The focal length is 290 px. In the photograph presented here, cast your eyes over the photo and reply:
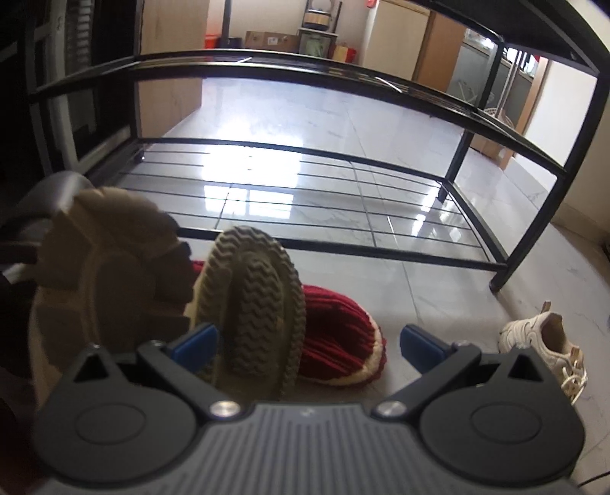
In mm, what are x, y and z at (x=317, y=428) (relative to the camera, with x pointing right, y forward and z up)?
(2, 53, -36)

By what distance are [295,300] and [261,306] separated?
4.4cm

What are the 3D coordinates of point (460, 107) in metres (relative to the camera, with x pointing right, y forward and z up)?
(0.324, 0.466, 0.323)

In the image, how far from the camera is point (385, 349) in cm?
29.4

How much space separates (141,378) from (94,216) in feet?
0.263

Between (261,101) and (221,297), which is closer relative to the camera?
(221,297)

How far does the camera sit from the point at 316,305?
0.908ft

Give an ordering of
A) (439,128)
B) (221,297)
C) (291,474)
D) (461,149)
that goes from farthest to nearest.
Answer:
(439,128) → (461,149) → (221,297) → (291,474)

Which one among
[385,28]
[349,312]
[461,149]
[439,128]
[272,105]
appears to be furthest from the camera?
[385,28]

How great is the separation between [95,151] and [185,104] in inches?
17.34

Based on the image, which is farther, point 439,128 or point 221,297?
point 439,128

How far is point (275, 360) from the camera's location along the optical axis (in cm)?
20.7

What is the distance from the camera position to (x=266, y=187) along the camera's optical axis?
0.521 meters

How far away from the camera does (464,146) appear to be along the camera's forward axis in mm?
529

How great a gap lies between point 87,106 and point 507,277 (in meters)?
0.889

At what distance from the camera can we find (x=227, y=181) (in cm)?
51.8

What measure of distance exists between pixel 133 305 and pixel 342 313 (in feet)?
0.672

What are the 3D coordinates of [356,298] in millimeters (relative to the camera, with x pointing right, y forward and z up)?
(66, 368, -50)

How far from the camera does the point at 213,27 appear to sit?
6.209 ft

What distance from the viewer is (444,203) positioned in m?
0.624

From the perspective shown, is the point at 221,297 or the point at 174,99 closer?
the point at 221,297

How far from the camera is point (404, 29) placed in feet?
5.563

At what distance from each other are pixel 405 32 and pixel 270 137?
2.101 m
